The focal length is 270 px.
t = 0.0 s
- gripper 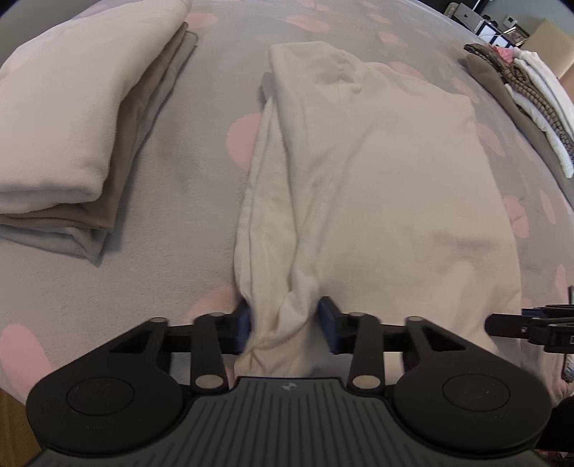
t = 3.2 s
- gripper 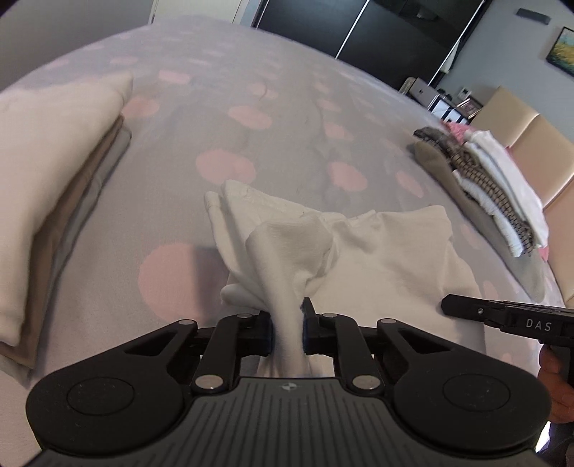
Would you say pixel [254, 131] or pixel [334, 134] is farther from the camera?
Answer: pixel [334, 134]
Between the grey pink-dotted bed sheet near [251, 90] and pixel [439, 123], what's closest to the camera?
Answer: the grey pink-dotted bed sheet near [251, 90]
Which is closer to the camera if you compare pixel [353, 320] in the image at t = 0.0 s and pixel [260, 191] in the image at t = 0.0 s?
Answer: pixel [353, 320] in the image at t = 0.0 s
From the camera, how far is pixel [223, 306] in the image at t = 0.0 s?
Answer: ~6.3 inches
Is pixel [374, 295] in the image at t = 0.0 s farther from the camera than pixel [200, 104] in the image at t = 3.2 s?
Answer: no
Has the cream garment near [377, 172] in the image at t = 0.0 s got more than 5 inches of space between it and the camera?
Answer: yes
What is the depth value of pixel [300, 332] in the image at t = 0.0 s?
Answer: ~5.6 inches
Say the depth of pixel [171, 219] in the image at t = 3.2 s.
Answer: ~9.1 inches
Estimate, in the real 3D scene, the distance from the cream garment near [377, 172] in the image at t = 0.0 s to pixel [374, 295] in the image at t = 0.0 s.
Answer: ~3.4 inches
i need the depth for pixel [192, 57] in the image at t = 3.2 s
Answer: ~20.7 inches
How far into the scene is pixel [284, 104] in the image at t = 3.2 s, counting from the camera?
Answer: ~19.5 inches
